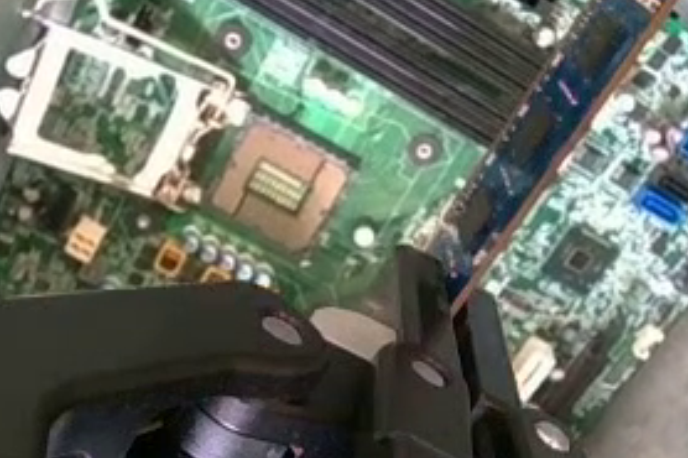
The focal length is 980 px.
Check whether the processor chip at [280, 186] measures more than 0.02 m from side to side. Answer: Yep.
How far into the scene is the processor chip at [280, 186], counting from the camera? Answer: Estimated at 0.352 m.
